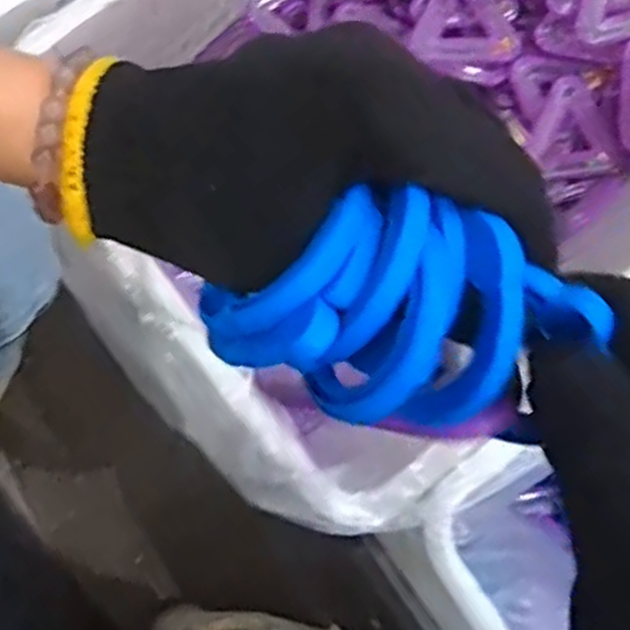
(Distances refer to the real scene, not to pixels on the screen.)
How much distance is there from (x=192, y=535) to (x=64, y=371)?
0.194 m

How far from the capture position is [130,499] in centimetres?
76.6

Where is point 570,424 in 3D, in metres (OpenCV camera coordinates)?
(0.058, 0.023, 0.215)

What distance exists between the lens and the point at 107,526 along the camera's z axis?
763 millimetres

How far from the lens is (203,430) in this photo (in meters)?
0.447

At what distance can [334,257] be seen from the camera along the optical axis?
8.02 inches

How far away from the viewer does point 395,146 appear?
0.207m

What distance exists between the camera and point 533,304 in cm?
22.7

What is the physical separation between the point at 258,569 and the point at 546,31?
1.809ft

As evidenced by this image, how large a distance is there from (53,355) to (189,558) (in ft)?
0.740

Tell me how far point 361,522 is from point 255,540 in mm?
332

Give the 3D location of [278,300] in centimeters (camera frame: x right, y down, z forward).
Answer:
(-1.0, -0.4, 20.9)

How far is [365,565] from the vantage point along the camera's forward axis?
0.793 metres

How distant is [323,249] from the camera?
0.204m

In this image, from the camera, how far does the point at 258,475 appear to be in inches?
17.59

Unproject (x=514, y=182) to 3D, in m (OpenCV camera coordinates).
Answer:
(0.051, -0.036, 0.218)
